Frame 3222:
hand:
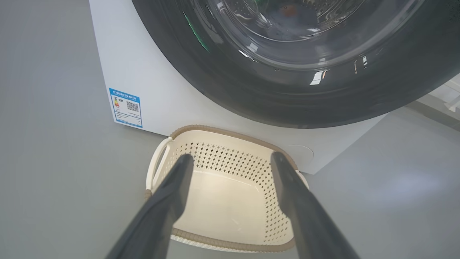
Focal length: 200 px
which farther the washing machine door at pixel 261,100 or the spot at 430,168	spot at 430,168
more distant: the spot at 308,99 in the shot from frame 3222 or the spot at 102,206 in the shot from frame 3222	spot at 102,206 in the shot from frame 3222
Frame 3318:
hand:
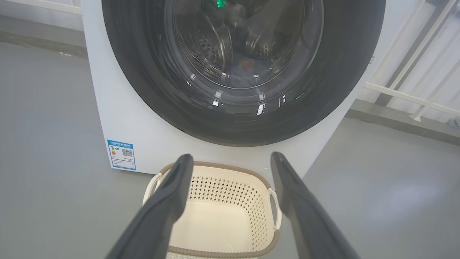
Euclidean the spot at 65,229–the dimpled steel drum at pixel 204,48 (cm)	52.2
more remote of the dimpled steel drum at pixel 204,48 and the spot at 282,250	spot at 282,250
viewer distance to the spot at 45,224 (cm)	45.1
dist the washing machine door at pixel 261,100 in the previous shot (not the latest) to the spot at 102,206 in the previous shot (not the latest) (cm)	37.9
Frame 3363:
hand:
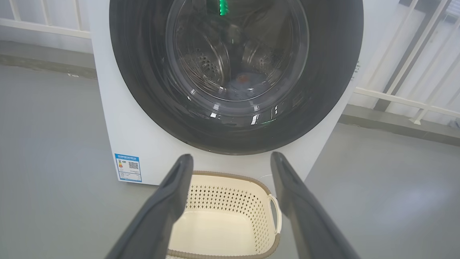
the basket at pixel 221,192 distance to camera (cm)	58.1
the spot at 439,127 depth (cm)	130.6
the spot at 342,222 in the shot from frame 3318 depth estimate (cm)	60.8
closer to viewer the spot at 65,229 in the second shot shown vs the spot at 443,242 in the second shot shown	spot at 65,229 in the second shot shown
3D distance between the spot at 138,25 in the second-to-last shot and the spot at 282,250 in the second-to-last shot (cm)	60.3
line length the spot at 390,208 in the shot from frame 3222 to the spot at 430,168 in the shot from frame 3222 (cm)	45.7
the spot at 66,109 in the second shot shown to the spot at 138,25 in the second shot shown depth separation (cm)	40.7
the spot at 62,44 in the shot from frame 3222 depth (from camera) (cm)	63.3
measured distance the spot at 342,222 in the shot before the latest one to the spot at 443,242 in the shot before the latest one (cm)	40.8
